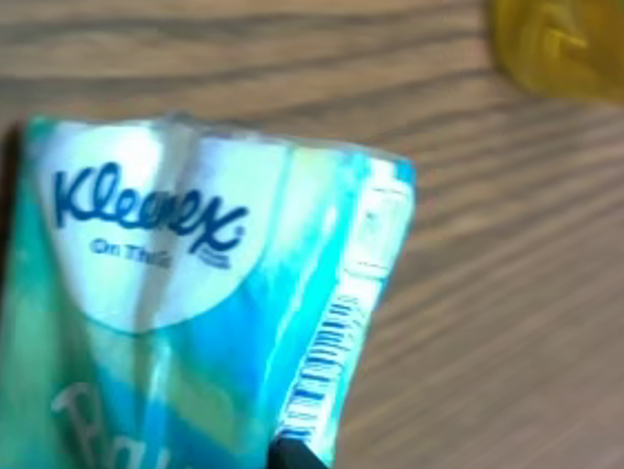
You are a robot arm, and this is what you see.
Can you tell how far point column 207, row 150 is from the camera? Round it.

0.09 m

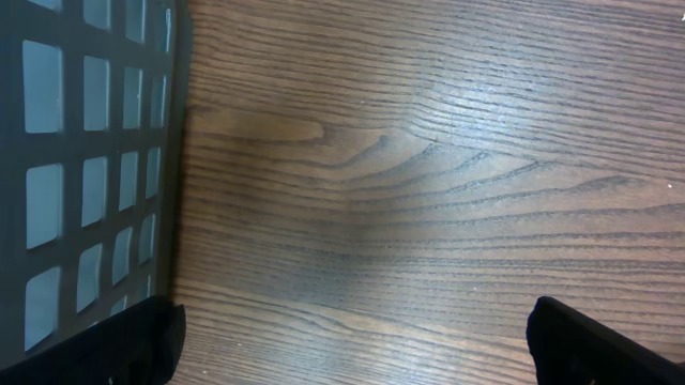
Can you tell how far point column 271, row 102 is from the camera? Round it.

0.22 m

